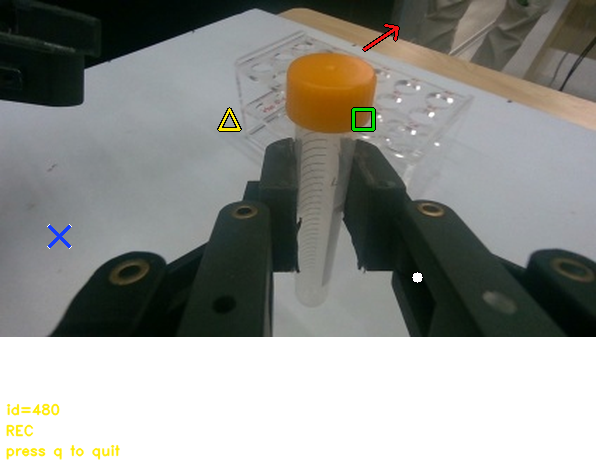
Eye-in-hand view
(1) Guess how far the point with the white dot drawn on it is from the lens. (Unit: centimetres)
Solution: 6.9 centimeters
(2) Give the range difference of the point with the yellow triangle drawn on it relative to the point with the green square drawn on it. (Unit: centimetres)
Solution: 23.6 centimeters
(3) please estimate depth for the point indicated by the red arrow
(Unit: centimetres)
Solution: 141.2 centimeters
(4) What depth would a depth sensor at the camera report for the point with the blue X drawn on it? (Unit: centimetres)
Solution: 21.0 centimeters
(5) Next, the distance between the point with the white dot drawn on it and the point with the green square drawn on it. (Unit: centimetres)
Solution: 3.8 centimeters
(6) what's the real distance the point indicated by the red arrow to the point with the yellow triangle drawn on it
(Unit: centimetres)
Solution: 137.1 centimeters
